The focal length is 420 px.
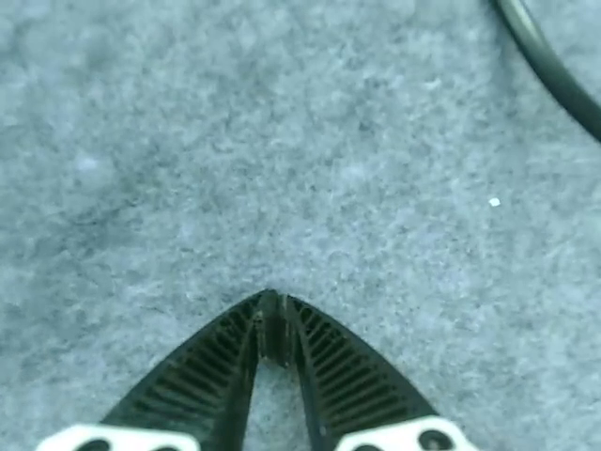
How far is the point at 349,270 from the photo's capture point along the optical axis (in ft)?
0.47

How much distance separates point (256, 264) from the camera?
0.14 m

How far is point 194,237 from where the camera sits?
0.14m

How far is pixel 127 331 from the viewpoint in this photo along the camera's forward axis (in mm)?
145

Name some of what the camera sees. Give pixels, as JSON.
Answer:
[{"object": "cord", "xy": [554, 74]}]

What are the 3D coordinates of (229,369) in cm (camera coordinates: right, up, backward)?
(-2.2, -3.7, -11.0)

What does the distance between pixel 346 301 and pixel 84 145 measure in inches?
4.01

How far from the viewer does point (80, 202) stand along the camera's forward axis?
142mm

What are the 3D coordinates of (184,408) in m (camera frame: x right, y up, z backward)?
(-0.029, -0.041, -0.096)

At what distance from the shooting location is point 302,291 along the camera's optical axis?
0.14 meters

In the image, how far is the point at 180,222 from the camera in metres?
0.14

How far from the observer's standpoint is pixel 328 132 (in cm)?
14.0

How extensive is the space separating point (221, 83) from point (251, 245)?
2.14 inches

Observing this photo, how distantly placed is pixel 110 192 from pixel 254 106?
5.6 centimetres
